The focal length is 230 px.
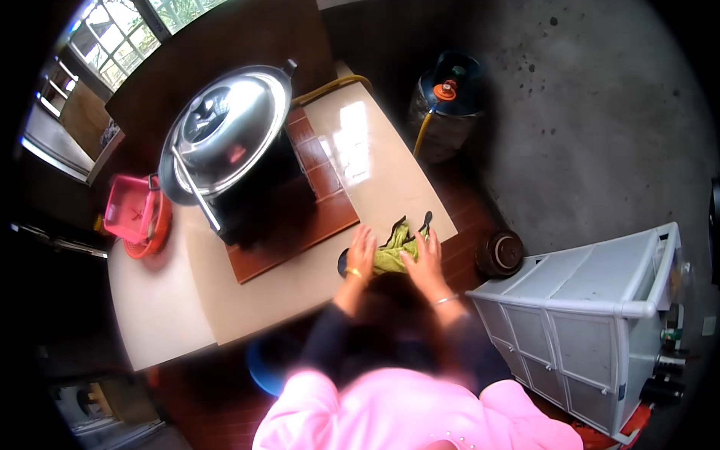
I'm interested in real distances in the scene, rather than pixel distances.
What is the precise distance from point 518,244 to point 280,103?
111.7 cm

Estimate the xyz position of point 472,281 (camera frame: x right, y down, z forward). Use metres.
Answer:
(0.627, 0.314, 1.172)

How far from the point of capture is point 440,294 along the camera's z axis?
41.2cm

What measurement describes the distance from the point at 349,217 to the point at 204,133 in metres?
0.417

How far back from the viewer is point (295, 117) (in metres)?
0.713

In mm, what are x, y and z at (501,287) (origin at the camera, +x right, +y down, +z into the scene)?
(633, 280, 885)

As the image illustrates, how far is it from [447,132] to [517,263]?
2.284ft

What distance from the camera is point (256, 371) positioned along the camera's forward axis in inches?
32.65

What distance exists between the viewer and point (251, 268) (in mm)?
608

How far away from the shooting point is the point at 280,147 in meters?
0.574

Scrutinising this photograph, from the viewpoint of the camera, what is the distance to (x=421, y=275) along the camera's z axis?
1.460ft

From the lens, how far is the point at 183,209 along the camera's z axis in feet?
2.088

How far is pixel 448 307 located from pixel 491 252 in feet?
2.422

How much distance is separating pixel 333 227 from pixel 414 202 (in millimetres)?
231

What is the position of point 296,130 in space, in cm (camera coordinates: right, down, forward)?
(-21.2, -30.9, 70.5)

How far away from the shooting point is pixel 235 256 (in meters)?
0.612

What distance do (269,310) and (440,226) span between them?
1.761ft

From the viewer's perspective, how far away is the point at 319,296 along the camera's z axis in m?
0.607
